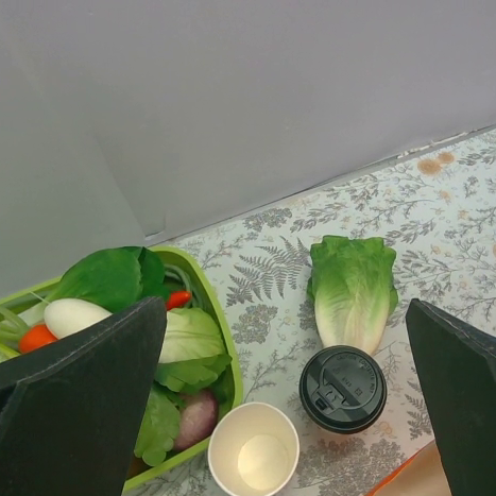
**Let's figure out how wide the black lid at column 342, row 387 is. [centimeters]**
around 8.8 cm

